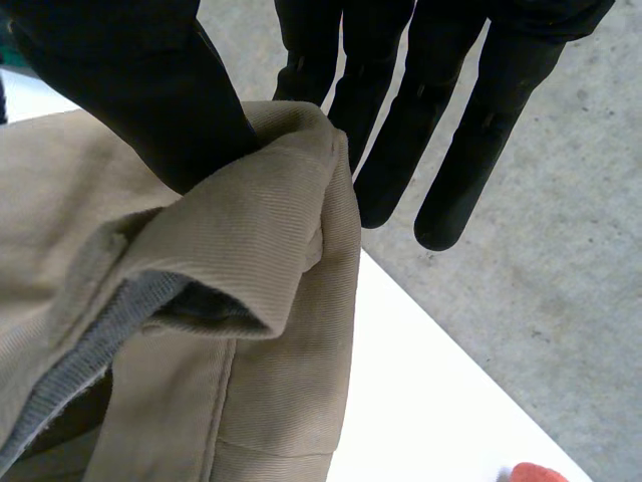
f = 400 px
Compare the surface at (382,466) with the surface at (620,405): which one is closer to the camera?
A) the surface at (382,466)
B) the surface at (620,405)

A) the surface at (382,466)

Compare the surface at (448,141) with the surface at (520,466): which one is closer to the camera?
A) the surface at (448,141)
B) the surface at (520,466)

B) the surface at (520,466)

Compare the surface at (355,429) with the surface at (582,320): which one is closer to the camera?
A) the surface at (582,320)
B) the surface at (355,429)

B) the surface at (355,429)

